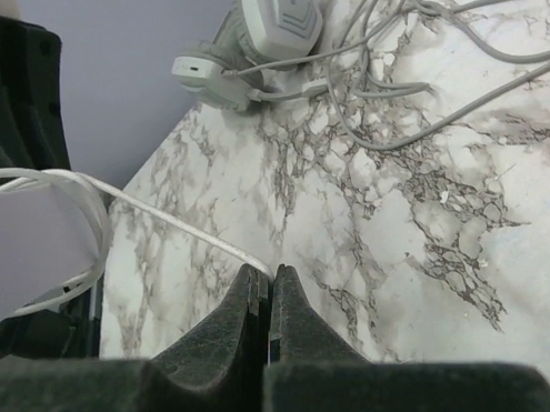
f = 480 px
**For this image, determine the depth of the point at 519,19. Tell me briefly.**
The point at 519,19 sits about 0.319 m away.

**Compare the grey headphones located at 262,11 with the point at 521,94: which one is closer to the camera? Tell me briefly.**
The point at 521,94 is nearer the lens.

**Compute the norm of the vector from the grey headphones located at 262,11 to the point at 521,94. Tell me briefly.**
0.269 m or so.

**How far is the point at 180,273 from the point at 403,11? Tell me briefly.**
~0.329 m

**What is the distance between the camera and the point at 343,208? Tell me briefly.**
Depth: 0.360 m.

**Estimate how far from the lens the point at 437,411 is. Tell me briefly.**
Looks like 0.031 m.

